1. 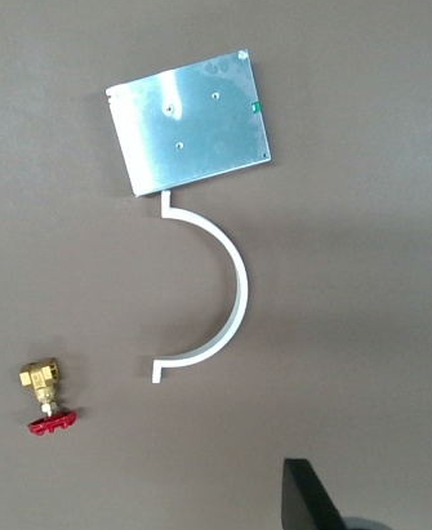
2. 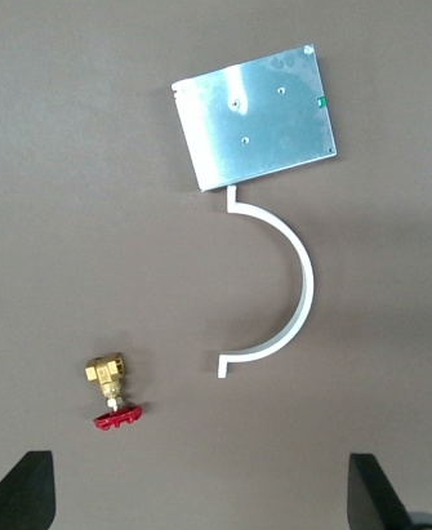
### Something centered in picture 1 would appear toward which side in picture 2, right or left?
Right.

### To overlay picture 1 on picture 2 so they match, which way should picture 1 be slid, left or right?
Right.

